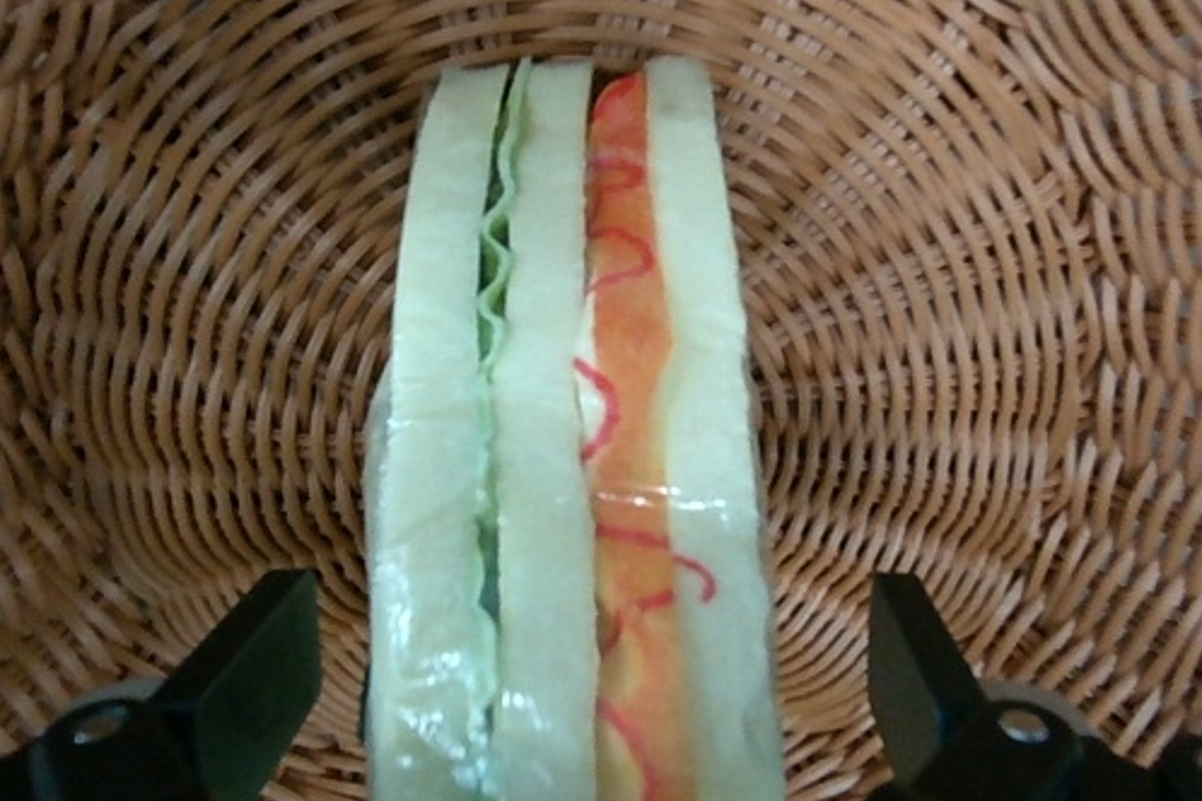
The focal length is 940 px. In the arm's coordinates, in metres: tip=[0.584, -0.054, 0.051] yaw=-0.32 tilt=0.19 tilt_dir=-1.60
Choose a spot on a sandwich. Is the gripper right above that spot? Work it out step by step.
Sandwich: pixel (568, 493)
Where the gripper would land: (602, 478)
Gap right in the picture ≈ -0.002 m
Gap up in the picture ≈ 0.039 m
Picture right, in the arm's axes = (cos(yaw), sin(yaw)) = (cos(-0.32), sin(-0.32)) = (0.949, -0.315)
Picture up, in the arm's axes = (-sin(yaw), cos(yaw)) = (0.315, 0.949)
Move = gap right × picture right + gap up × picture up = -0.002 × (0.949, -0.315) + 0.039 × (0.315, 0.949) = (0.010, 0.038) m
Goal = tip + move = (0.584, -0.054) + (0.010, 0.038) = (0.594, -0.016) m
Distance to move = √(0.010² + 0.038²) = 0.039 m
Lined up (within 0.02 m)? 0.039 ≥ 0.02, so no
